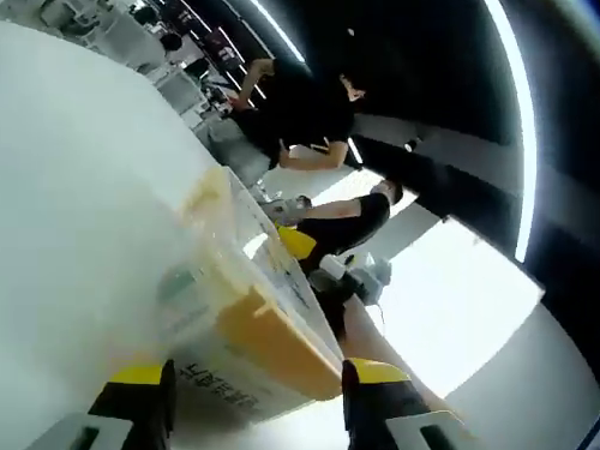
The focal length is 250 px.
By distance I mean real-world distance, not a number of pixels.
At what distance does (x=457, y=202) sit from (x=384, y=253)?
1.382m

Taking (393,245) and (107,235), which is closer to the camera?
(107,235)

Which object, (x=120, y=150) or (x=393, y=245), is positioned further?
(x=393, y=245)

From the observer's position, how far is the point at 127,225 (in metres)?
0.184

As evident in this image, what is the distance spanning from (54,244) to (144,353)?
87 millimetres

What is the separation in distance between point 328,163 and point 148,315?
1.283m

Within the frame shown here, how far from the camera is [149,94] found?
60.5cm

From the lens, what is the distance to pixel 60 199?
0.115 meters

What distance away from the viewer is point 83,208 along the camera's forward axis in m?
0.136

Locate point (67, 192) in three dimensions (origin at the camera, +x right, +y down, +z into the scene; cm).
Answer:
(-16.6, -2.8, 12.6)

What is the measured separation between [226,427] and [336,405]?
343 mm

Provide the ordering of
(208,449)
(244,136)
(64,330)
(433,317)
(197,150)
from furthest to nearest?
(433,317), (244,136), (197,150), (208,449), (64,330)

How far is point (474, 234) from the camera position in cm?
278.6

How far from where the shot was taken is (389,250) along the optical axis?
11.451 feet

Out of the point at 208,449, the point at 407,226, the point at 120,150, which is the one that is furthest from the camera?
the point at 407,226

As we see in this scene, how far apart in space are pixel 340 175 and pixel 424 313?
3.027 m

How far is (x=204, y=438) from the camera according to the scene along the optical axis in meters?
0.108

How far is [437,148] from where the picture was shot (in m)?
2.884

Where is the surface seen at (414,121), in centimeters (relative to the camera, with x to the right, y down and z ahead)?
(154.6, -136.2, 291.7)

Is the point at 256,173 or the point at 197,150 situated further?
the point at 256,173

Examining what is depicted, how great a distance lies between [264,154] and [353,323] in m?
1.093

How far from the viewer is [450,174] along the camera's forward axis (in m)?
3.004

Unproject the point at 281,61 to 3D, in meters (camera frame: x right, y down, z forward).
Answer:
(-0.070, -0.916, 1.208)
